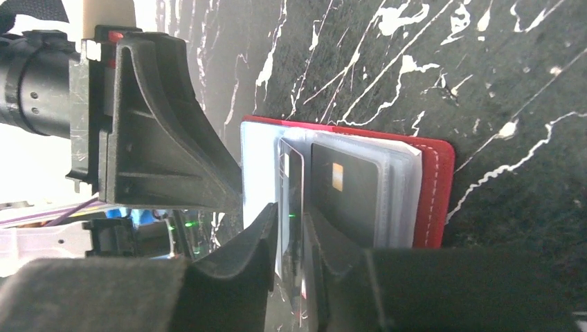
To line the gripper up with the open card holder at (437, 197), it needs to move 1.9 inches to the right.
Along the gripper's pointing direction, the dark chip-bearing credit card at (293, 176) lies ahead of the fingertips by 0.5 inches.
The depth of the open card holder at (437, 197) is 3.7 inches.
